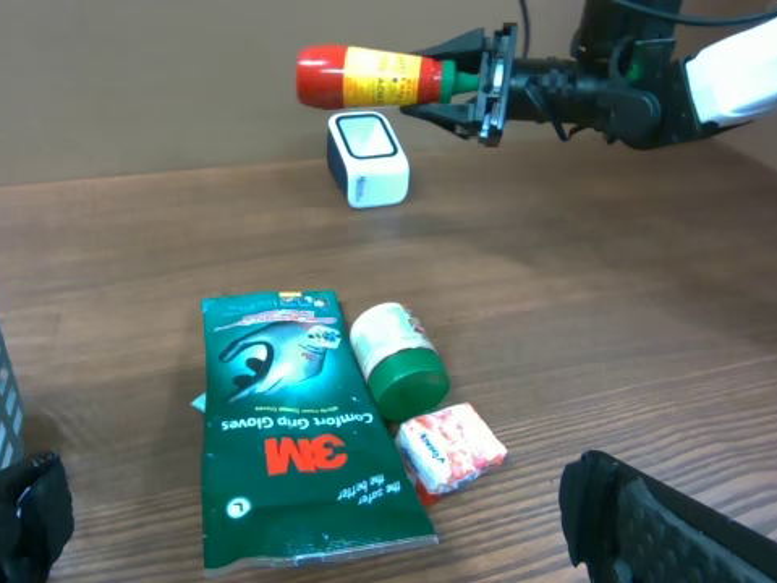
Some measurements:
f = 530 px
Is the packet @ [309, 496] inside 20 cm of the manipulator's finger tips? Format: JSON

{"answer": false}

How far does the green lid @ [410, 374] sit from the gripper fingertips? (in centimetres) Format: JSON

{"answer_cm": 33.0}

